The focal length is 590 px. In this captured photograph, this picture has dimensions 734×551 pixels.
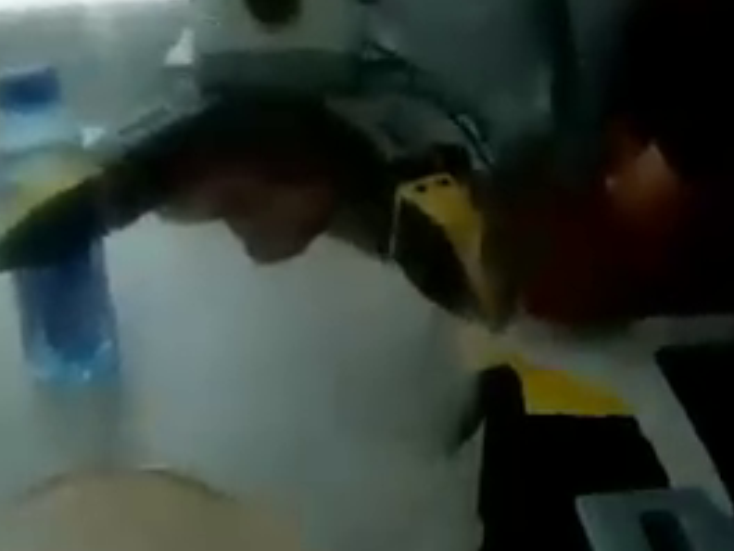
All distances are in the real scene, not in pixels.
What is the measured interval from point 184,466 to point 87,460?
0.188 ft

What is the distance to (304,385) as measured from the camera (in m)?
0.396

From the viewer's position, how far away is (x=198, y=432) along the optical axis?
1.143 ft

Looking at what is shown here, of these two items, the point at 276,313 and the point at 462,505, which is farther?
the point at 276,313

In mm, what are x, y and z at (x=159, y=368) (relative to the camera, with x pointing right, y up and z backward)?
(-140, -70, -395)

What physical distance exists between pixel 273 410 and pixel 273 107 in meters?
0.206

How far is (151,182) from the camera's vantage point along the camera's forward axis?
233mm

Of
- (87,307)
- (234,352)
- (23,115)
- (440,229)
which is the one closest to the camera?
(440,229)

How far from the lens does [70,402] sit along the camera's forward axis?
35.1cm

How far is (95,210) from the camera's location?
20.8 centimetres

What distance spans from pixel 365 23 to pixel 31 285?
25.5 cm

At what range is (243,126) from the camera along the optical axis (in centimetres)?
24.8

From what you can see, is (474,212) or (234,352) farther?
(234,352)

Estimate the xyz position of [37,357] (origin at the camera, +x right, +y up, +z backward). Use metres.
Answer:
(-0.214, -0.067, -0.353)

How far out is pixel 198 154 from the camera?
0.809 feet

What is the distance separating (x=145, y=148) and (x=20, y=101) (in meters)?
0.130

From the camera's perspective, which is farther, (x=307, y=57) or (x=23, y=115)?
(x=23, y=115)

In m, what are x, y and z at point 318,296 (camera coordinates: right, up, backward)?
(-0.040, -0.017, -0.493)

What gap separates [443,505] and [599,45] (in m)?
1.154

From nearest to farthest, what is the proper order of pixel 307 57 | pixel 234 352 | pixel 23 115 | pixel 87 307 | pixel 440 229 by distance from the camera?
pixel 440 229 → pixel 307 57 → pixel 23 115 → pixel 87 307 → pixel 234 352

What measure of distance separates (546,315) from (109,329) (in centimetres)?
32.4

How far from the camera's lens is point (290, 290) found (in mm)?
498

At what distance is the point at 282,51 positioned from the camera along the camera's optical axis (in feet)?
0.772
